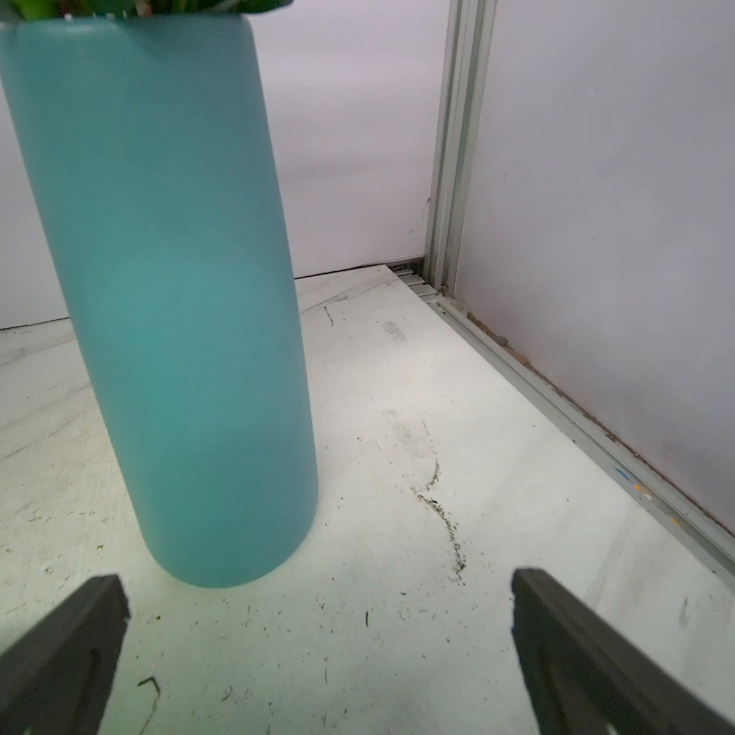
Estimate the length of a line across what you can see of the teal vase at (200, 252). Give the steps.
Actual size: about 7.7 cm
Edges: (66, 302), (284, 222)
Size in the image = sqrt((284 - 66)^2 + (302 - 222)^2) = 232 px
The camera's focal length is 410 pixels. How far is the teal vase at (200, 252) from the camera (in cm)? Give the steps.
Depth = focal length * actual size / size in the image = 410 * 7.7 / 232 = 13.6 cm
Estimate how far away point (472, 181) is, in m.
0.450
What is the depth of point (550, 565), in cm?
21.4
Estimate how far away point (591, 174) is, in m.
0.319
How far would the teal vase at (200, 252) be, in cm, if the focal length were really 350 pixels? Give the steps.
Depth = focal length * actual size / size in the image = 350 * 7.7 / 232 = 11.6 cm
